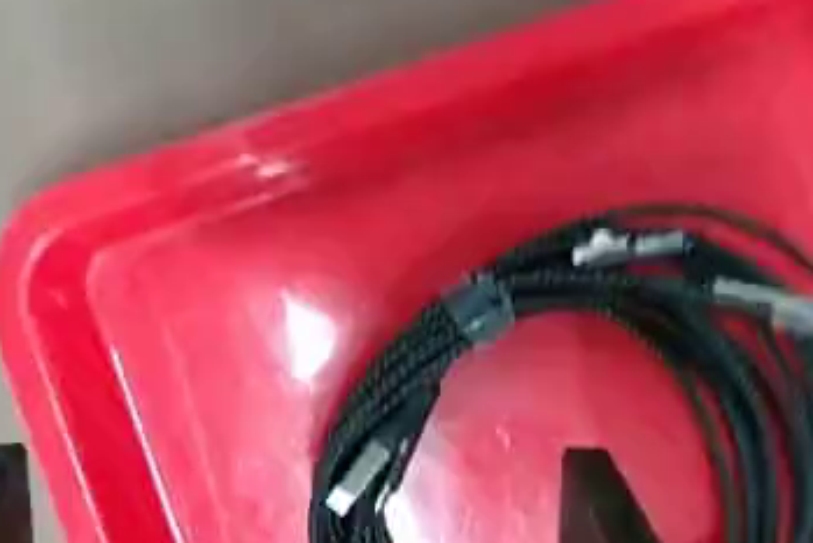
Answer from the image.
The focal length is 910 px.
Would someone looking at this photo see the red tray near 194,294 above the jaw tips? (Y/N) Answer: Y
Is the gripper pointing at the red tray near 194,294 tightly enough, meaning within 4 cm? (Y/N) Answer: N
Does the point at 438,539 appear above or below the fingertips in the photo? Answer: below
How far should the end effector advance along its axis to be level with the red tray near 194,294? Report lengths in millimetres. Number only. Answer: 171
